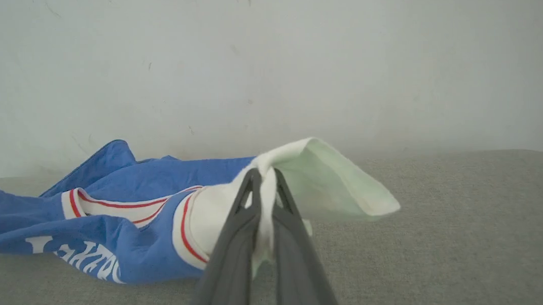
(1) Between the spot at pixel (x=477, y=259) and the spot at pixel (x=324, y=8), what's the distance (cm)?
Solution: It's about 32.2 cm.
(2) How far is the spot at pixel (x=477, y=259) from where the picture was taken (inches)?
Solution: It's about 8.1 in away.
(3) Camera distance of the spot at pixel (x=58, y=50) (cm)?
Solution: I'd say 38.6 cm.
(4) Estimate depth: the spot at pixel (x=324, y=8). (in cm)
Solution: The depth is 33.1 cm.
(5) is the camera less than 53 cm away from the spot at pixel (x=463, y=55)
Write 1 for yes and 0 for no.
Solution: 1
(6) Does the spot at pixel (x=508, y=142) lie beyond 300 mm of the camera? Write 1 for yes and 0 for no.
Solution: 1
